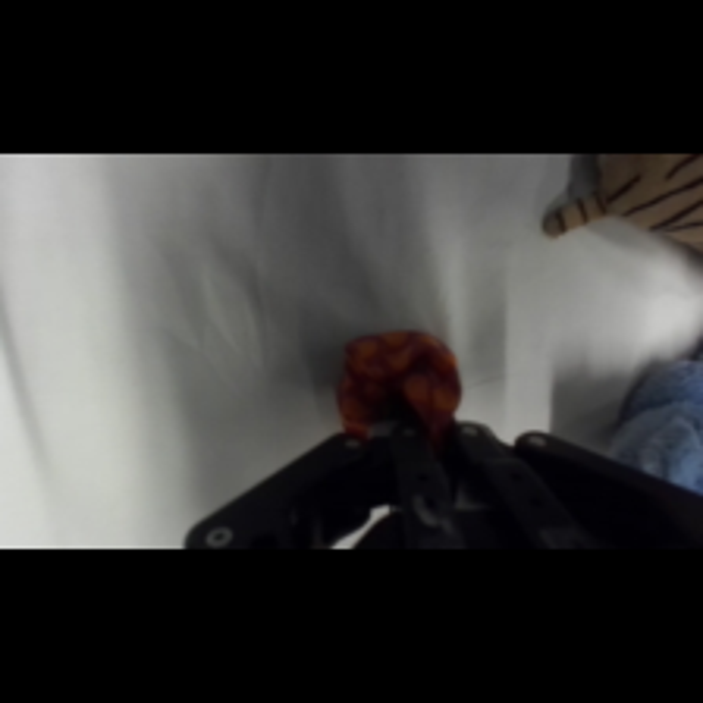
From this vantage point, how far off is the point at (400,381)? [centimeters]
14.0
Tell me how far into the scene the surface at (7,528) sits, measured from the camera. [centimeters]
15.7
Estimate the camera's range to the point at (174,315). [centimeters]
15.2
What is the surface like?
It is a white or pale grey, cloth-like surface with soft wrinkles.
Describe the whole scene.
A black robotic gripper reaches in from the bottom of the frame, with a rounded orange and dark red patterned object at its fingertips. Below it is a pale, softly wrinkled surface. At the right are part of a tan object with dark stripes and part of a soft-looking blue item.
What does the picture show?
A black gripper is at a small orange and dark red object over a whitish cloth-like surface, with a striped tan item and a blue item at the right edge.
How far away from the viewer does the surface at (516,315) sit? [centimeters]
17.6
